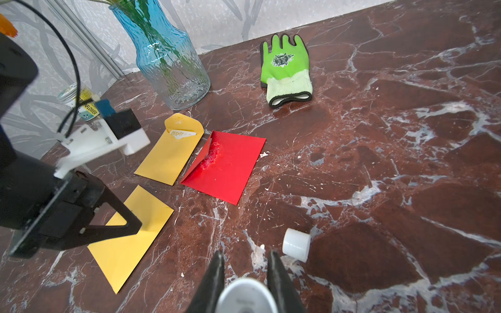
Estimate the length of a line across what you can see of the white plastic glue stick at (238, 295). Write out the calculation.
Actual size ~ 1.9 cm
Endpoints: (220, 295), (272, 295)
Size in pixels = 272 - 220 = 52 px
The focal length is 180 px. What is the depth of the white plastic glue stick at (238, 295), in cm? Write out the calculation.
Depth = focal length * actual size / size in pixels = 180 * 1.9 / 52 = 6.6 cm
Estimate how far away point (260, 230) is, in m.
0.206
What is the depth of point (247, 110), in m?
0.342
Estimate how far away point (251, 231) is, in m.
0.209
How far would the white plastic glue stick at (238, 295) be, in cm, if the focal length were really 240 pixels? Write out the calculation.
Depth = focal length * actual size / size in pixels = 240 * 1.9 / 52 = 8.8 cm
